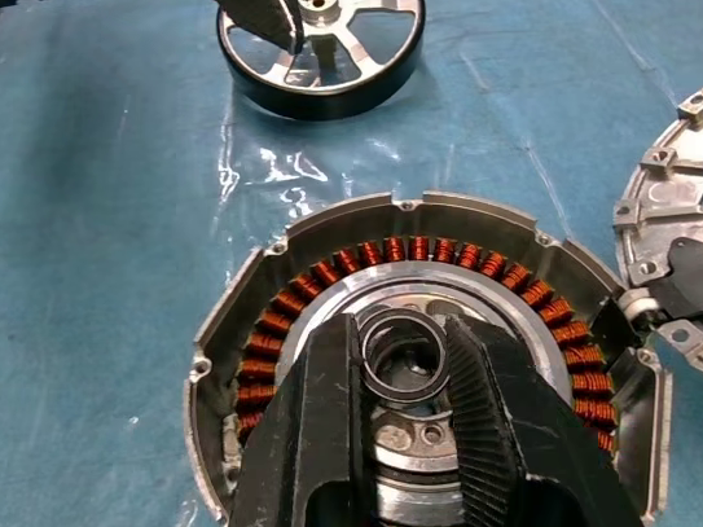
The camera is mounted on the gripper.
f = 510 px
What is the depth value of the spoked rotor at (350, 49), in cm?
That's 19.7 cm.
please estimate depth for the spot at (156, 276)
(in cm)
Roughly 15.8 cm.
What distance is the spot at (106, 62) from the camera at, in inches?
9.5 in from the camera.
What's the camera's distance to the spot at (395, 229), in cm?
Looks like 12.9 cm.
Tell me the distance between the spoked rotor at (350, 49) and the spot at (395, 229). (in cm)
I'd say 10.0 cm.
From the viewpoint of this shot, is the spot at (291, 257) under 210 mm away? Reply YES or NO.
YES
